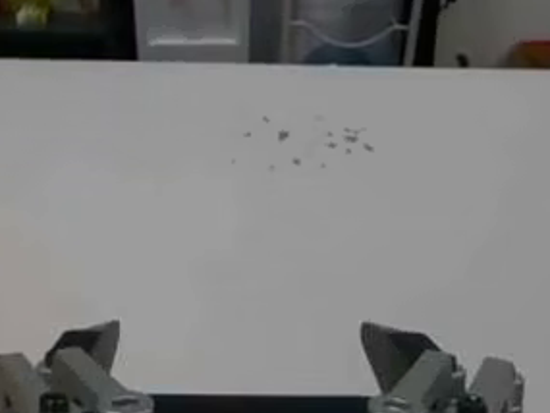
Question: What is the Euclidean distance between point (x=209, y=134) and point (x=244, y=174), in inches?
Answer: 3

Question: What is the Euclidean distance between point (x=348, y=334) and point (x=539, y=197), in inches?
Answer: 8

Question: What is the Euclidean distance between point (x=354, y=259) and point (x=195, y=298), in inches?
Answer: 4

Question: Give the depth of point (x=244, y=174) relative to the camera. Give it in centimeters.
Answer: 48

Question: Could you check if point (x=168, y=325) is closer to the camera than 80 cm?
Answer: yes

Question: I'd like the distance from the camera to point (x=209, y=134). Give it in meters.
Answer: 0.53

